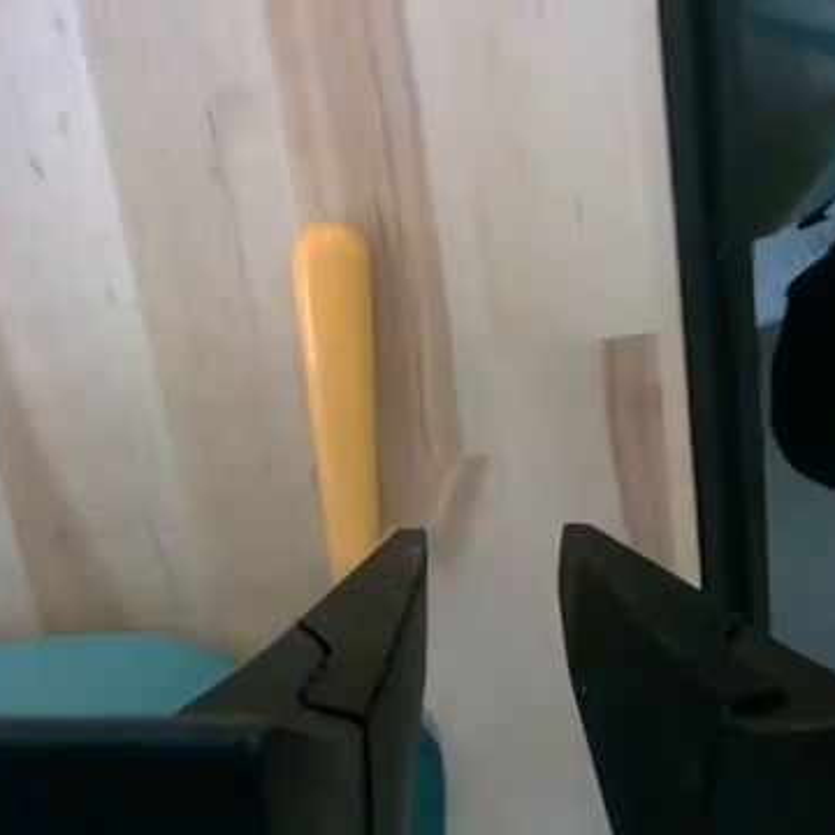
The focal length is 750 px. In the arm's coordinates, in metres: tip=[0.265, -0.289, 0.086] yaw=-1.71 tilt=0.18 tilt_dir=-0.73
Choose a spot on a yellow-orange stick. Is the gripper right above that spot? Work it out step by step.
Yellow-orange stick: pixel (335, 381)
Going straight down, the gripper lands at: (430, 423)
Gap right in the picture ~ -0.025 m
Gap up in the picture ~ 0.012 m
Picture right, in the arm's axes = (cos(yaw), sin(yaw)) = (cos(-1.71), sin(-1.71)) = (-0.139, -0.990)
Picture up, in the arm's axes = (-sin(yaw), cos(yaw)) = (0.990, -0.139)
Move = gap right * picture right + gap up * picture up = -0.025 * (-0.139, -0.990) + 0.012 * (0.990, -0.139) = (0.015, 0.023) m
Goal = tip + move = (0.265, -0.289) + (0.015, 0.023) = (0.280, -0.266) m
Distance to move = sqrt(0.015**2 + 0.023**2) = 0.027 m
Lined up (within 0.02 m)? 0.027 >= 0.02, so no
